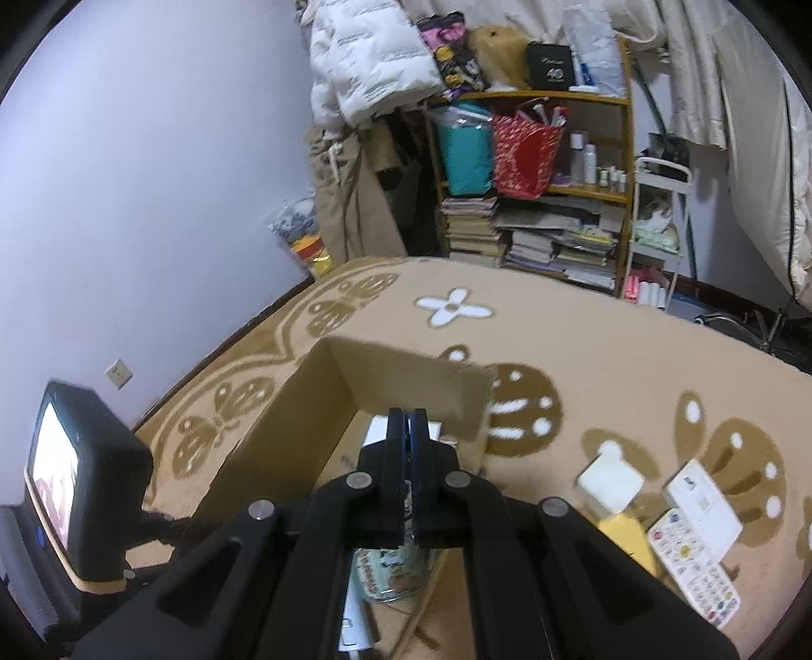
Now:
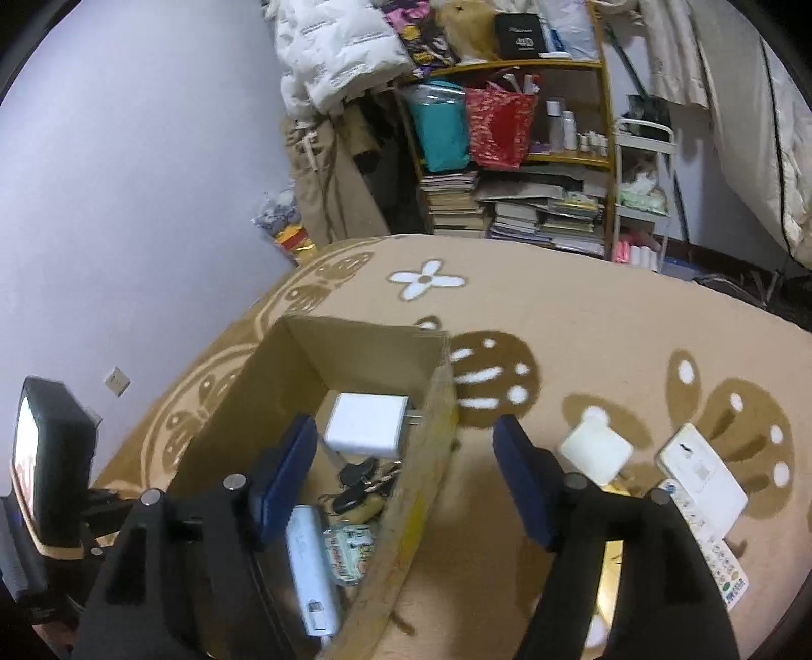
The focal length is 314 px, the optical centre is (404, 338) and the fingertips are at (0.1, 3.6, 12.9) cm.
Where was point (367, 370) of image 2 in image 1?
[403, 395]
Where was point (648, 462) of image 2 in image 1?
[656, 492]
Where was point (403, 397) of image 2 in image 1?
[437, 424]
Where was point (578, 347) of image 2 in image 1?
[597, 384]
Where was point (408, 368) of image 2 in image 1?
[446, 397]
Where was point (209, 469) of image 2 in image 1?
[244, 482]
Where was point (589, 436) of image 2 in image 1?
[604, 468]
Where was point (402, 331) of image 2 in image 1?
[448, 364]
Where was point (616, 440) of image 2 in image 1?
[629, 473]
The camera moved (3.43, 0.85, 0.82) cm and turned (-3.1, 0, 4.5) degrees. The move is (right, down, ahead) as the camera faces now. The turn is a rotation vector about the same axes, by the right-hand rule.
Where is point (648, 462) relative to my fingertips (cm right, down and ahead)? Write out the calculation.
Same point in image 1: (656, 492)
Lens distortion: too large to triangulate
Estimated depth ≈ 18.3 cm
Right of the camera ≈ 20.1 cm
Down from the camera ≈ 10.2 cm
From the fingertips = (right, down, depth) - fingertips = (20.1, 10.2, 18.3) - (0.1, 3.6, 12.9) = (20.0, 6.6, 5.4) cm
Would closing now pinch that exact spot? no
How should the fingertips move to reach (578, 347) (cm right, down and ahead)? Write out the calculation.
Same point in image 1: (597, 384)
Lens distortion: too large to triangulate
Estimated depth ≈ 28.1 cm
Right of the camera ≈ 17.5 cm
Down from the camera ≈ 0.9 cm
From the fingertips = (right, down, depth) - fingertips = (17.5, 0.9, 28.1) - (0.1, 3.6, 12.9) = (17.4, -2.7, 15.2) cm
Would closing now pinch that exact spot? no
